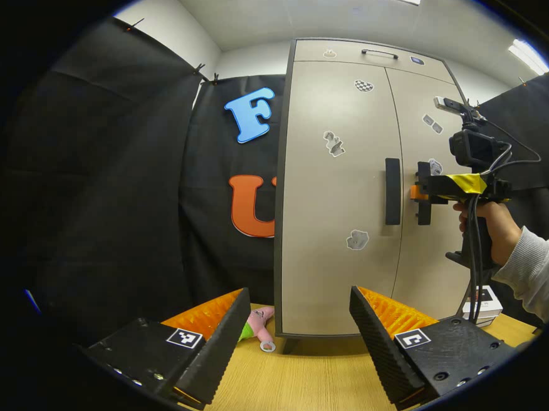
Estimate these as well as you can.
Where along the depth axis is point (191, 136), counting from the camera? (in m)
Maybe 0.873 m.
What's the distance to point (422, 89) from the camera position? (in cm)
About 31.7 cm.
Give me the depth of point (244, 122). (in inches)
Depth: 34.3 in.
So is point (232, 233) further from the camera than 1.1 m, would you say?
No
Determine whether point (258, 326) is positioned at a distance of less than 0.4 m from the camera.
No
